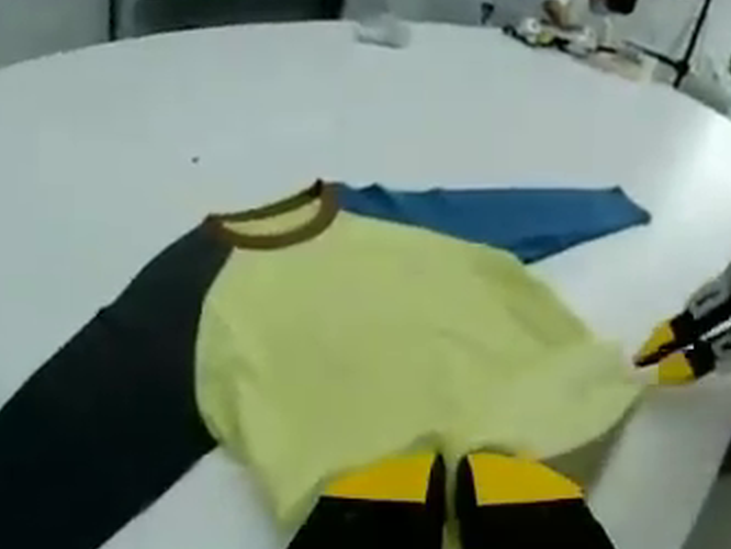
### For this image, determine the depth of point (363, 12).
approx. 77.5in

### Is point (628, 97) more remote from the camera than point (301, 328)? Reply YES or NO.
YES

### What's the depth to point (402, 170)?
approx. 21.8in

